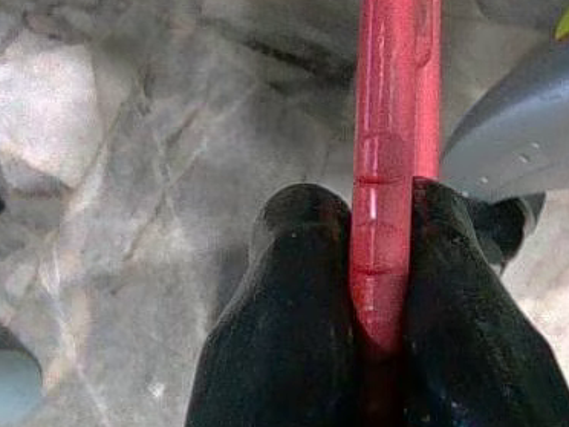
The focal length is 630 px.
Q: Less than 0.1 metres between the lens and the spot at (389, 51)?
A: yes
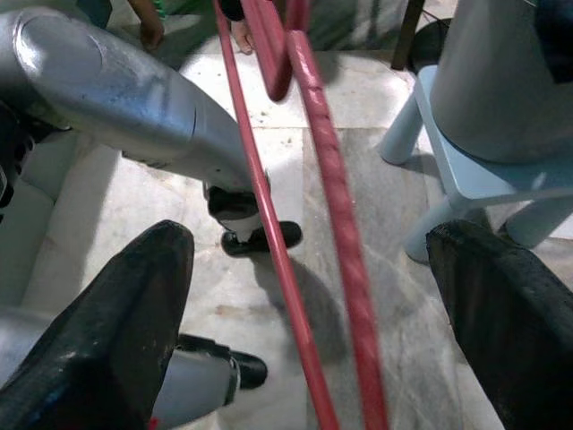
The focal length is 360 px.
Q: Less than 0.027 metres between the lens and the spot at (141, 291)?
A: no
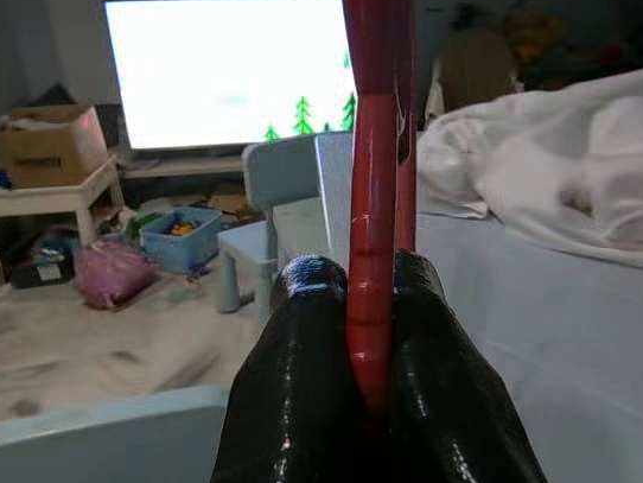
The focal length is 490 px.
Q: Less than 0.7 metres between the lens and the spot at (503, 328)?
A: yes
